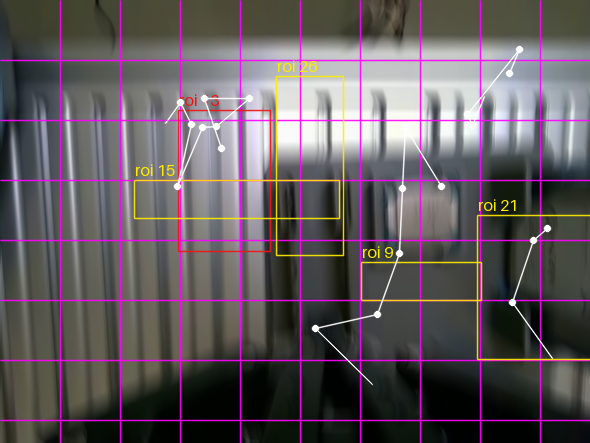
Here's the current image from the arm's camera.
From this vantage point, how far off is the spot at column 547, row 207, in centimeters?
22.3 cm
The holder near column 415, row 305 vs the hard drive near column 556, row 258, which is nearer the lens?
the hard drive
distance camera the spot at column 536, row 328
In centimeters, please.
23.8 cm
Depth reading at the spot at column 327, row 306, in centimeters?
26.7 cm
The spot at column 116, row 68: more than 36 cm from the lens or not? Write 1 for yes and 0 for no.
0
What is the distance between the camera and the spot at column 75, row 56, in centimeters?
25.6 cm
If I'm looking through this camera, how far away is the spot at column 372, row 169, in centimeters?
26.1 cm
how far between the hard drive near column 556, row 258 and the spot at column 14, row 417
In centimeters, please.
39.6 cm
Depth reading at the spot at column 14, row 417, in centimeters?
27.4 cm
